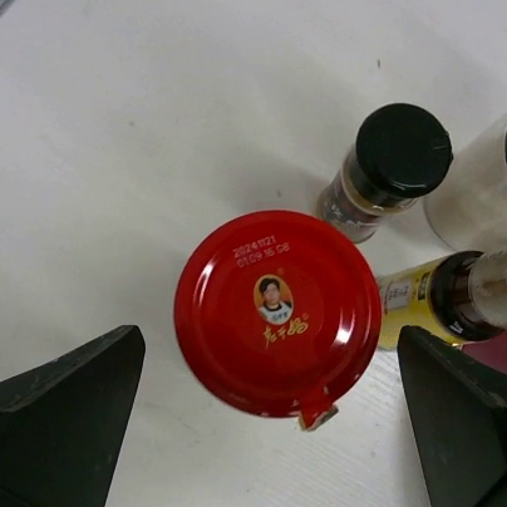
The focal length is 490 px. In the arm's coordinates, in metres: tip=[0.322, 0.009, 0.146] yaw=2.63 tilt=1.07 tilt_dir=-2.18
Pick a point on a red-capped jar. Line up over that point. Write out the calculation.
Red-capped jar: pixel (277, 298)
Going straight down, the gripper lands at: (268, 337)
Error right in the image ≈ 0.003 m
Error up in the image ≈ 0.012 m
Image right, in the arm's axes = (cos(yaw), sin(yaw)) = (cos(2.63), sin(2.63)) = (-0.872, 0.490)
Image up, in the arm's axes = (-sin(yaw), cos(yaw)) = (-0.490, -0.872)
Move = error right · image right + error up · image up = 0.003 · (-0.872, 0.490) + 0.012 · (-0.490, -0.872) = (-0.008, -0.009) m
Target = tip + move = (0.322, 0.009) + (-0.008, -0.009) = (0.314, 0.000) m
Distance to move = √((-0.008)² + (-0.009)²) = 0.012 m
Lined up to begin with (within 0.02 m)? 0.012 < 0.02, so yes
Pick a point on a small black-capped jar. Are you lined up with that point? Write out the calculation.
Small black-capped jar: pixel (398, 160)
Going straight down, the gripper lands at: (268, 337)
Error right in the image ≈ 0.057 m
Error up in the image ≈ 0.074 m
Image right, in the arm's axes = (cos(yaw), sin(yaw)) = (cos(2.63), sin(2.63)) = (-0.872, 0.490)
Image up, in the arm's axes = (-sin(yaw), cos(yaw)) = (-0.490, -0.872)
Move = error right · image right + error up · image up = 0.057 · (-0.872, 0.490) + 0.074 · (-0.490, -0.872) = (-0.086, -0.037) m
Target = tip + move = (0.322, 0.009) + (-0.086, -0.037) = (0.236, -0.028) m
Distance to move = √((-0.086)² + (-0.037)²) = 0.094 m
Lined up (within 0.02 m)? 0.094 ≥ 0.02, so no
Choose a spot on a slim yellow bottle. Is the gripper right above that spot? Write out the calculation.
Slim yellow bottle: pixel (467, 295)
Going straight down, the gripper lands at: (268, 337)
Error right in the image ≈ 0.074 m
Error up in the image ≈ 0.016 m
Image right, in the arm's axes = (cos(yaw), sin(yaw)) = (cos(2.63), sin(2.63)) = (-0.872, 0.490)
Image up, in the arm's axes = (-sin(yaw), cos(yaw)) = (-0.490, -0.872)
Move = error right · image right + error up · image up = 0.074 · (-0.872, 0.490) + 0.016 · (-0.490, -0.872) = (-0.072, 0.022) m
Target = tip + move = (0.322, 0.009) + (-0.072, 0.022) = (0.250, 0.031) m
Distance to move = √((-0.072)² + 0.022²) = 0.075 m
Lined up (within 0.02 m)? 0.075 ≥ 0.02, so no
